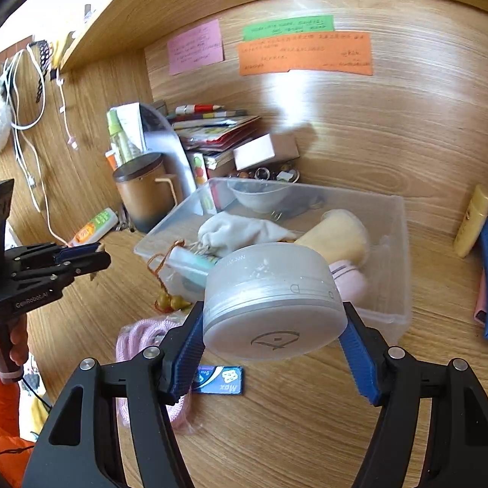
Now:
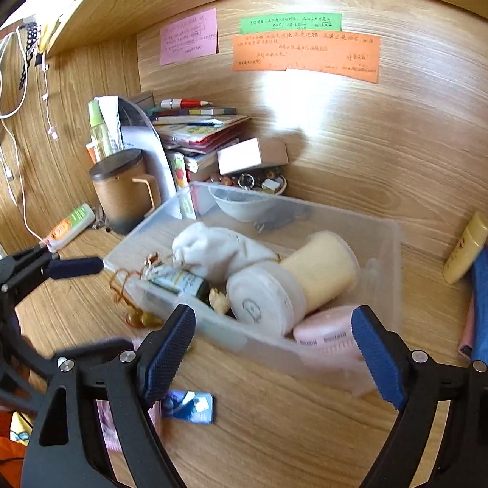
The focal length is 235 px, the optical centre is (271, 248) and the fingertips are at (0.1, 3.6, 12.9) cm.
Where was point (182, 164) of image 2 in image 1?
[202, 162]
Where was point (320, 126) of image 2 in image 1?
[325, 119]
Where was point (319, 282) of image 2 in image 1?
[333, 250]
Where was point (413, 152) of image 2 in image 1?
[412, 134]
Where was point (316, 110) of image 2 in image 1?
[319, 105]
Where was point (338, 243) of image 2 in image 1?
[350, 217]
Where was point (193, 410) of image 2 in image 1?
[222, 383]
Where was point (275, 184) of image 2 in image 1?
[289, 175]
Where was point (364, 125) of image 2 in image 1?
[364, 114]
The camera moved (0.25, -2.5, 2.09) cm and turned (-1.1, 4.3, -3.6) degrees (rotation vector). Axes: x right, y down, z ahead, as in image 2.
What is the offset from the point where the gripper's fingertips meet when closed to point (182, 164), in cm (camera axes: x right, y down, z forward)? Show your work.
In image 1: (202, 162)
Lens distortion: large, but it mostly cancels out here
With the camera's turn undone = (202, 162) rotated by (1.1, -4.3, 3.6) degrees = (188, 150)
Disparity in y = 150 - 164 = -14 px
Pixels from centre = 150 - 248 = -98 px
Depth = (focal length * move down - pixels from centre * move ahead) / disparity = (235 * (-2.5) - (-98) * 2.09) / (-14) = (-587.5 - (-204.82)) / (-14) = -382.68 / (-14) = 27.3 cm
Right of the camera ~ -11.5 cm
Down from the camera ~ -10.9 cm
Offset = (right, down, depth) - fingertips = (-11.5, -10.9, 27.3) - (0.1, 3.6, 12.9) = (-11.6, -14.5, 14.4) cm
Between the fingers? no
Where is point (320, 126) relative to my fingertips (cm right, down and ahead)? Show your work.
In image 1: (325, 119)
Lens distortion: too large to triangulate
Depth ~ 27.5 cm
Right of the camera ~ 6.5 cm
Down from the camera ~ -16.1 cm
Offset = (right, down, depth) - fingertips = (6.5, -16.1, 27.5) - (0.1, 3.6, 12.9) = (6.4, -19.7, 14.6) cm
Between the fingers? no
